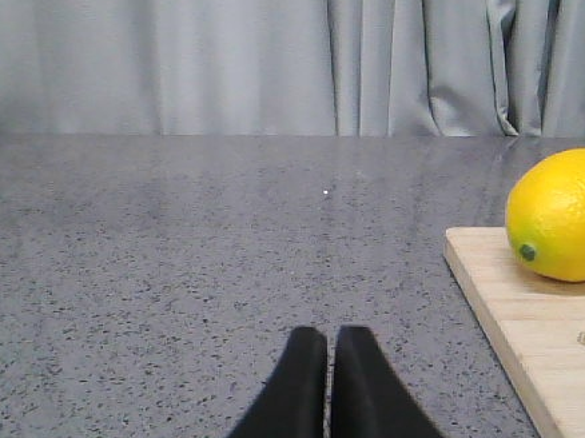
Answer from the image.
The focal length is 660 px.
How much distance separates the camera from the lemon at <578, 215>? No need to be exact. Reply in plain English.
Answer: The estimated depth of the lemon at <578, 215> from the camera is 32 centimeters.
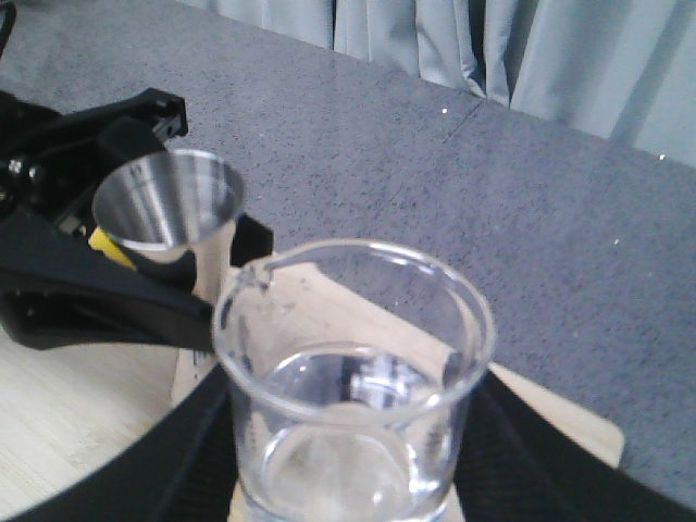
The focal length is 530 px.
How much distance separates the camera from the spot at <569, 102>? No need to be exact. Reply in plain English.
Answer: The estimated depth of the spot at <569, 102> from the camera is 55 centimeters.
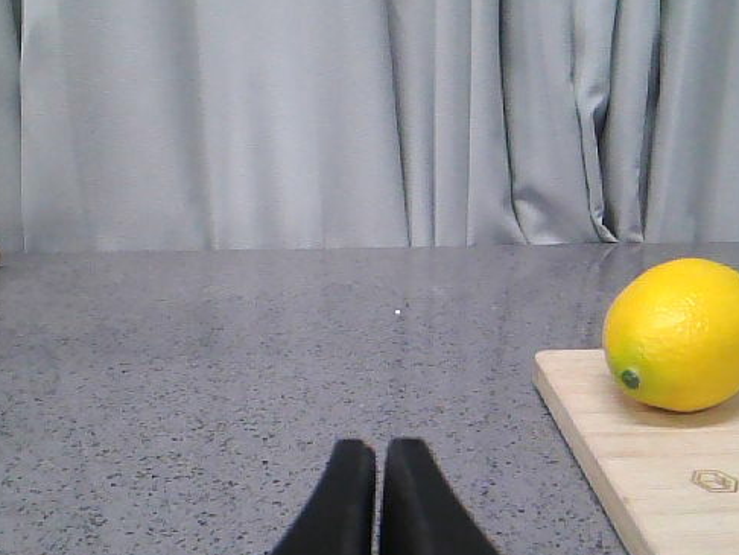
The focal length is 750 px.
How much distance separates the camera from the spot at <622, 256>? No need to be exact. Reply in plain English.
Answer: The estimated depth of the spot at <622, 256> from the camera is 70 centimeters.
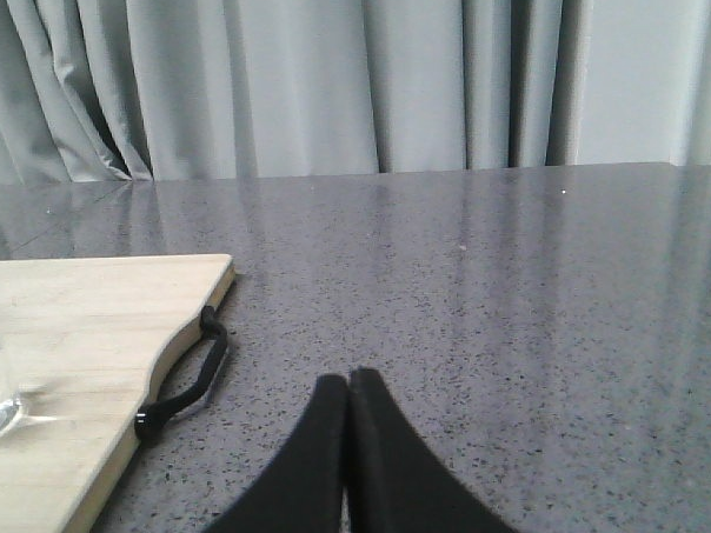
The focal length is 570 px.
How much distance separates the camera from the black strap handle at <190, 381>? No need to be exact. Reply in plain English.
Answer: The estimated depth of the black strap handle at <190, 381> from the camera is 31 centimeters.
